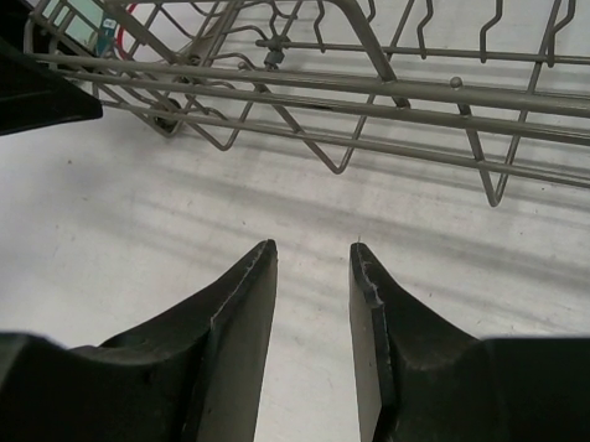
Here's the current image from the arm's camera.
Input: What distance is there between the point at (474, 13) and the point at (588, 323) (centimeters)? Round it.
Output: Just about 25cm.
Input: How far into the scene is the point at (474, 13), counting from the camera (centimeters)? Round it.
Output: 37cm, roughly.
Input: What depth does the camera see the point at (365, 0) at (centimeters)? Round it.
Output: Maybe 43cm.
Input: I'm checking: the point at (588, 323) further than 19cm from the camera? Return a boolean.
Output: True
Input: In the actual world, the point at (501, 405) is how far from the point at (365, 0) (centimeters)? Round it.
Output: About 45cm, straight-line.
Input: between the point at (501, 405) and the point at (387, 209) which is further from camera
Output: The point at (387, 209), by depth.
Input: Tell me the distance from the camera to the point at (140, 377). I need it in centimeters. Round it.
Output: Around 5cm.
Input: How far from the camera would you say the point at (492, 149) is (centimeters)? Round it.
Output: It's about 33cm away.
